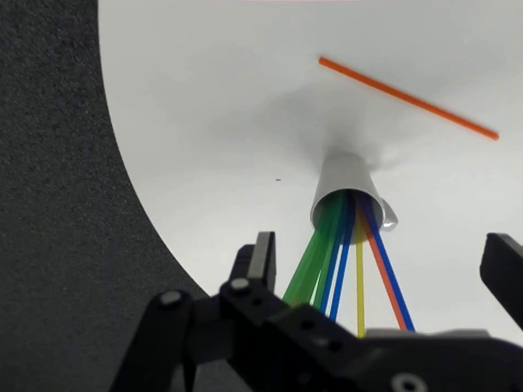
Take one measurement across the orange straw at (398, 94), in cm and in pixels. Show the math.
True size ≈ 25.2 cm
Opposite edges: (318, 59), (498, 138)
Apparent size = sqrt((498 - 318)^2 + (138 - 59)^2) = 197 px
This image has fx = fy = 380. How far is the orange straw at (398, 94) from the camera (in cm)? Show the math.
Distance from the camera = focal length * true size / apparent size = 380 * 25.2 / 197 = 48.6 cm
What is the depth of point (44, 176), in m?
1.48
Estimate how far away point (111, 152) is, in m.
1.40
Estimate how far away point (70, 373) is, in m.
2.33
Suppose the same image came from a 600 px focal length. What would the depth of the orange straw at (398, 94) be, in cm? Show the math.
Distance from the camera = focal length * true size / apparent size = 600 * 25.2 / 197 = 76.8 cm
